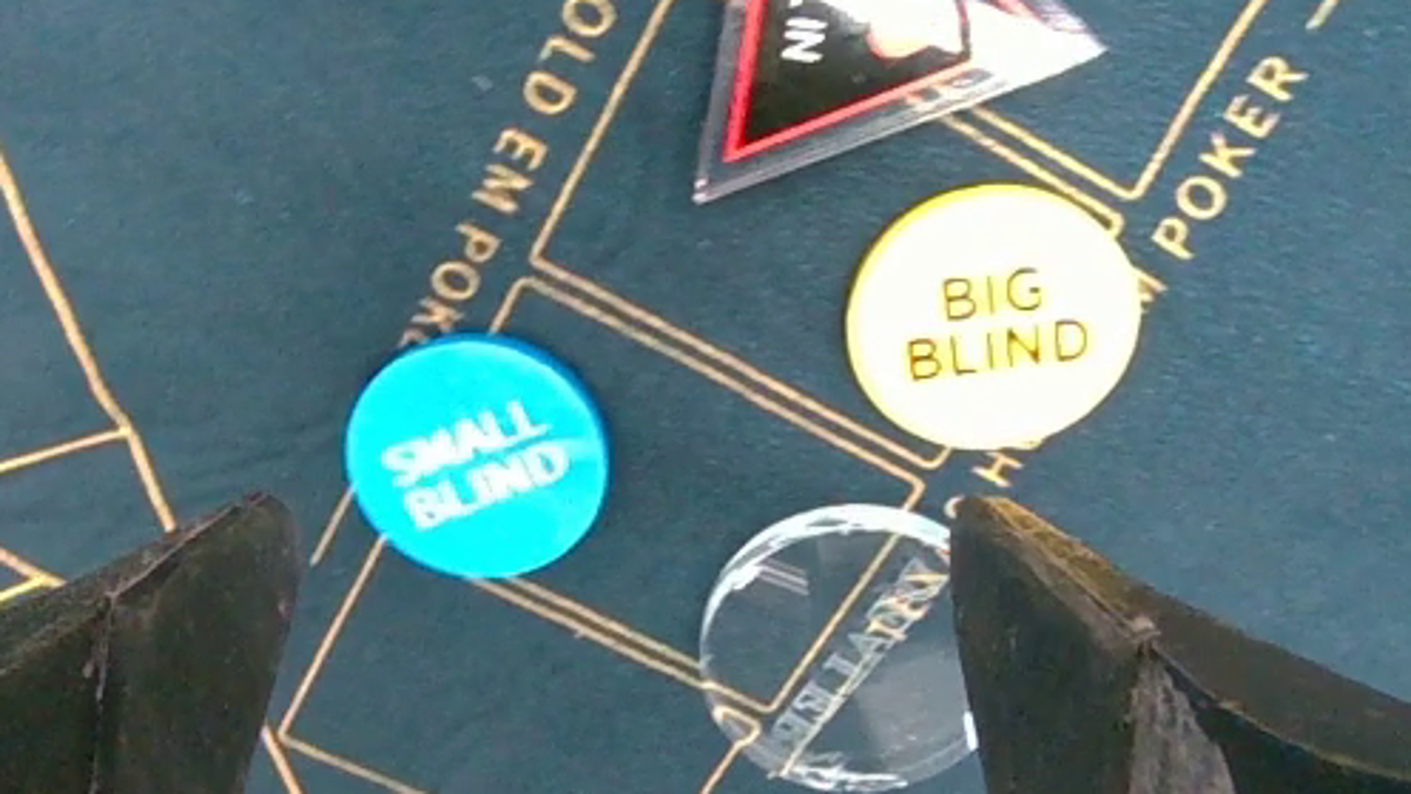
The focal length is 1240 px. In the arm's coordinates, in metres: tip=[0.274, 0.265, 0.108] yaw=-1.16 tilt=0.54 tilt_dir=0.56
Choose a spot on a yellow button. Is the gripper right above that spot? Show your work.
Yellow button: pixel (991, 308)
Going straight down, the gripper lands at: (672, 320)
Offset right in the picture ≈ 0.058 m
Offset up in the picture ≈ 0.004 m
Picture right, in the arm's axes = (cos(yaw), sin(yaw)) = (cos(-1.16), sin(-1.16)) = (0.399, -0.917)
Picture up, in the arm's axes = (-sin(yaw), cos(yaw)) = (0.917, 0.399)
Move = offset right × picture right + offset up × picture up = 0.058 × (0.399, -0.917) + 0.004 × (0.917, 0.399) = (0.027, -0.052) m
New position = tip + move = (0.274, 0.265) + (0.027, -0.052) = (0.301, 0.213) m
Length of the move = √(0.027² + (-0.052)²) = 0.059 m
Lined up (within 0.02 m)? 0.059 ≥ 0.02, so no
